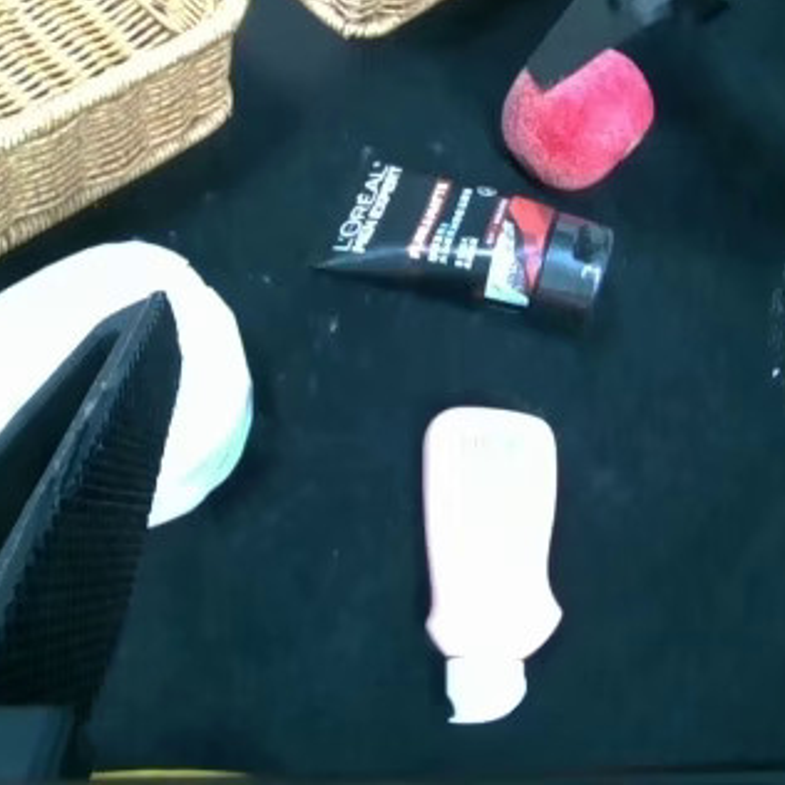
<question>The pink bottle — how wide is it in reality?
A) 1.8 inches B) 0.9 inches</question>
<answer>A) 1.8 inches</answer>
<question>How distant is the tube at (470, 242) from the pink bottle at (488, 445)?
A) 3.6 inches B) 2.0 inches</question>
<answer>A) 3.6 inches</answer>
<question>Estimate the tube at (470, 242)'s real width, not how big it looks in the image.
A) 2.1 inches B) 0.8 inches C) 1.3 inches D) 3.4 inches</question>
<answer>A) 2.1 inches</answer>
